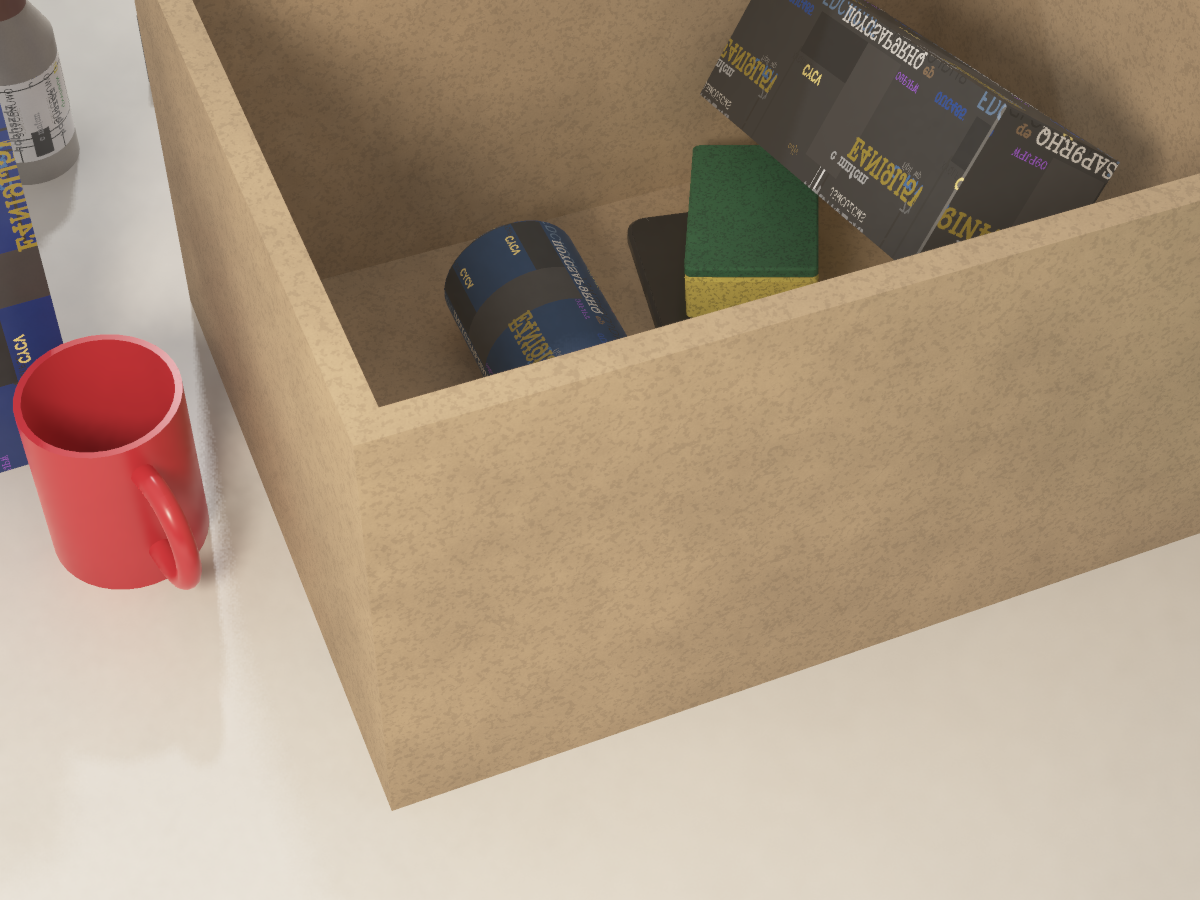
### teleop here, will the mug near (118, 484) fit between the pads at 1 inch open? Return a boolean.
false

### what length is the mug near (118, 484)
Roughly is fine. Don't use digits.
four inches

